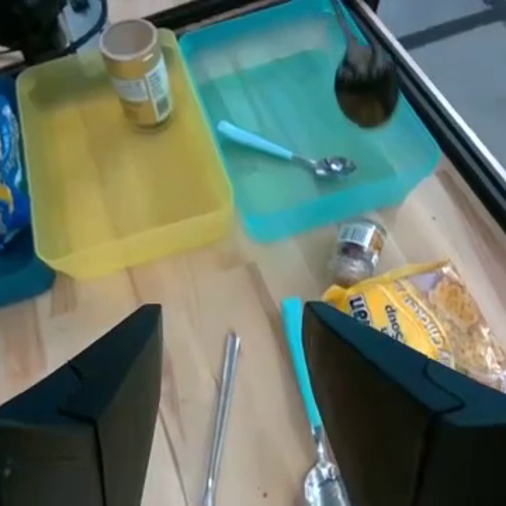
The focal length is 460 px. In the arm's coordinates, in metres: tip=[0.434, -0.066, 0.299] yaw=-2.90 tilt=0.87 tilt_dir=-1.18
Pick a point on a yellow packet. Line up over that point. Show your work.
Yellow packet: pixel (423, 328)
Where the gripper would land: (277, 445)
Gap right in the picture: about 0.123 m
Gap up in the picture: about 0.081 m
Picture right, in the arm's axes = (cos(yaw), sin(yaw)) = (cos(-2.90), sin(-2.90)) = (-0.971, -0.239)
Picture up, in the arm's axes = (-sin(yaw), cos(yaw)) = (0.239, -0.971)
Move = gap right * picture right + gap up * picture up = 0.123 * (-0.971, -0.239) + 0.081 * (0.239, -0.971) = (-0.100, -0.108) m
New position = tip + move = (0.434, -0.066) + (-0.100, -0.108) = (0.334, -0.174) m
Distance to move = sqrt((-0.100)^2 + (-0.108)^2) = 0.147 m
Lined up before moving (within 0.02 m)? 0.147 >= 0.02, so no
